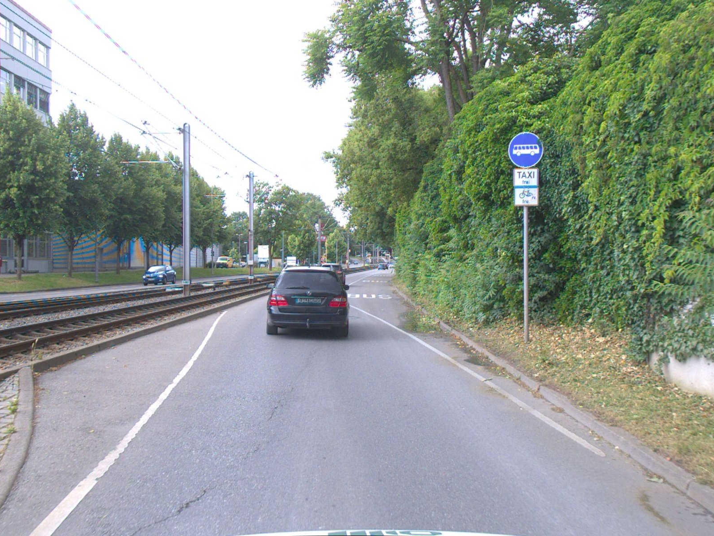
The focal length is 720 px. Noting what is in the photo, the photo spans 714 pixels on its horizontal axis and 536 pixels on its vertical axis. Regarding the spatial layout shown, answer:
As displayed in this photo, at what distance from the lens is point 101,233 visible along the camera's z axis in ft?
218

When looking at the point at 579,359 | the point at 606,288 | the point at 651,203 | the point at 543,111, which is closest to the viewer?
the point at 651,203

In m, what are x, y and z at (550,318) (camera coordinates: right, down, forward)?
(3.69, 0.92, 13.80)

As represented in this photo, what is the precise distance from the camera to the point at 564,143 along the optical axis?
38.8ft

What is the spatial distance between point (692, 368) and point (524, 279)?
709 centimetres

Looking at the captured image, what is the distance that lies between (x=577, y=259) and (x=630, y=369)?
4459mm

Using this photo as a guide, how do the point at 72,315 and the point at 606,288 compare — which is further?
the point at 72,315

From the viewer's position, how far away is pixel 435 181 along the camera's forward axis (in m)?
25.9

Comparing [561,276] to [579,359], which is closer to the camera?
[579,359]

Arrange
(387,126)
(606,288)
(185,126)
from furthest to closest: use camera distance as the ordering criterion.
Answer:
1. (387,126)
2. (185,126)
3. (606,288)

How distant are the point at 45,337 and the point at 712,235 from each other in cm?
1271

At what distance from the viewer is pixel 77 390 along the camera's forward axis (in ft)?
28.1

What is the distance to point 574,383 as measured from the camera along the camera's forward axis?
8.73 m

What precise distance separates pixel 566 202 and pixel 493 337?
300 centimetres

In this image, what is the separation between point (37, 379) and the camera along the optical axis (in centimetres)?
902

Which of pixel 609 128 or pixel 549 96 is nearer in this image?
pixel 609 128

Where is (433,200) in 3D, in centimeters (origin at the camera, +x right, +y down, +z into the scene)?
(277, -234, 2620)

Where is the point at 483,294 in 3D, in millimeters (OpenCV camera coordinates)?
(2780, 550, 15841)

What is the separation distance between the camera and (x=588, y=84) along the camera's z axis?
1049cm

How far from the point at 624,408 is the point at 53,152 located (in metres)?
47.4

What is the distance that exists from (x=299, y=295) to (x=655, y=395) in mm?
7800

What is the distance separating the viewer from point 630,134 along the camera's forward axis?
8.60m

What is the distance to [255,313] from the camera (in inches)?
859
